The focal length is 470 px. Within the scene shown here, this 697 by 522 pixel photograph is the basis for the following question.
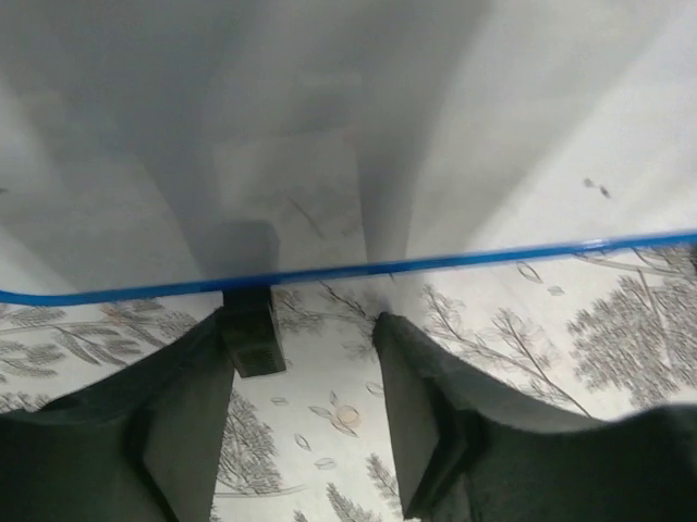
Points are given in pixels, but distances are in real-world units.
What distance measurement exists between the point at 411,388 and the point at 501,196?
6.4 centimetres

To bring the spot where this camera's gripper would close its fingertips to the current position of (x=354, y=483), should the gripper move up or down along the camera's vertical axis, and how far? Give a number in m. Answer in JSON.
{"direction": "down", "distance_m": 0.061}

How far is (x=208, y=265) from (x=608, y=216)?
12.2cm

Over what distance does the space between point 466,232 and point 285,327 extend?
0.064 meters

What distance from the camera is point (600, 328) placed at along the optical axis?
0.514 feet

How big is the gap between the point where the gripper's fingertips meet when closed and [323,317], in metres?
0.005

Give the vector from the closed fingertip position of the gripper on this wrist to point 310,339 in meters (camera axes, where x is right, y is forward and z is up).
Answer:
(-0.001, 0.005, -0.006)

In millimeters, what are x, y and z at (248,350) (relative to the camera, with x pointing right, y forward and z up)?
(-30, 140, -27)

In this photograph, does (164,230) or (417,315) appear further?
(417,315)

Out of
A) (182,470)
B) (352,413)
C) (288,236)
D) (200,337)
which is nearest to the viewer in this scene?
(182,470)

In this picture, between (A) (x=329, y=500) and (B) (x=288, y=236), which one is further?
(A) (x=329, y=500)

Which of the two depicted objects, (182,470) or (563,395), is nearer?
(182,470)

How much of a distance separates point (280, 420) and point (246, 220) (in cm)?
7.4

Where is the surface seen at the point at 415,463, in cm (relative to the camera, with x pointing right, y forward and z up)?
(1.4, 9.7, -4.2)

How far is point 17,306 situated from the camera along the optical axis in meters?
0.146

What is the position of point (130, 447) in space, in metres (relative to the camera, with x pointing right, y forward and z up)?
(-0.029, 0.061, -0.025)

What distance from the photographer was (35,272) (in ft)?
0.463

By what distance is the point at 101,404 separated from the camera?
72 millimetres

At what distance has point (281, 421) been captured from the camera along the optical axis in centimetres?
16.2

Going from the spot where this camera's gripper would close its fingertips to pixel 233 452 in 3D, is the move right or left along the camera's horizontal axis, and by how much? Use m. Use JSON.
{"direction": "left", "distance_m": 0.030}

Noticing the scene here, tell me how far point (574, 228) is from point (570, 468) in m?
0.114

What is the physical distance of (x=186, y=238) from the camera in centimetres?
13.5

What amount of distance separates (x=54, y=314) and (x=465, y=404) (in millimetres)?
135

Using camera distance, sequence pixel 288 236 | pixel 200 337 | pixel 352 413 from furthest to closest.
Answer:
pixel 352 413
pixel 288 236
pixel 200 337

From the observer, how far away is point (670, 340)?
0.159 metres

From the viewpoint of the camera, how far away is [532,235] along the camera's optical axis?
0.480 ft

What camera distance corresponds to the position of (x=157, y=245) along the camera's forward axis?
136 millimetres
